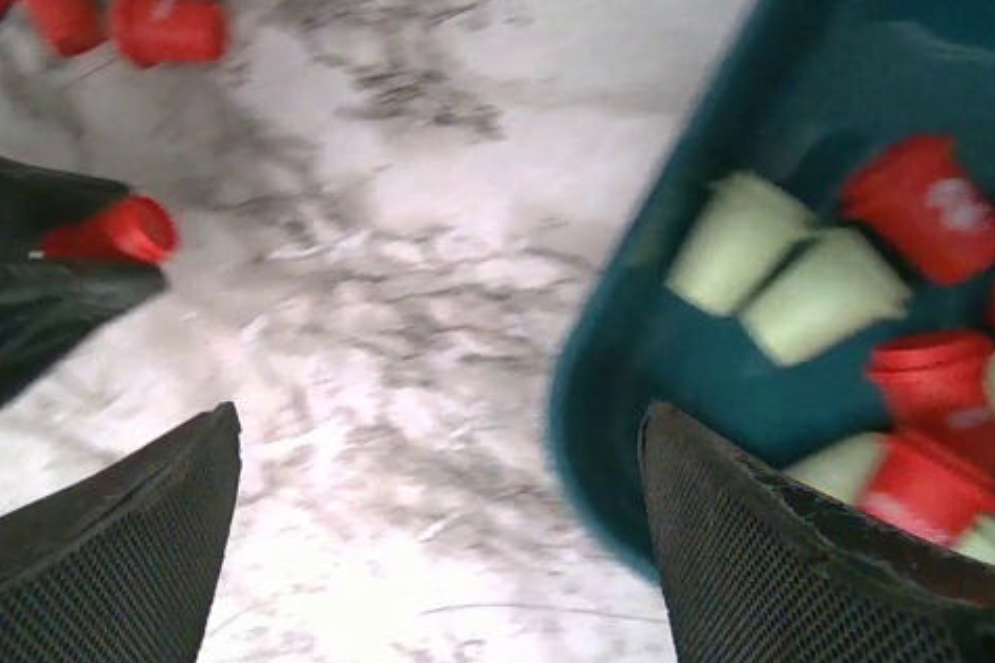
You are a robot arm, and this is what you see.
> Would a small leftward step of the gripper, as seen by the wrist camera, shrink its side-to-side gap to the red pod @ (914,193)?
Options: no | yes
no
> Which image half, left or right, should the arm drop a lid in so it shares a side with the red pod?
Options: right | left
right
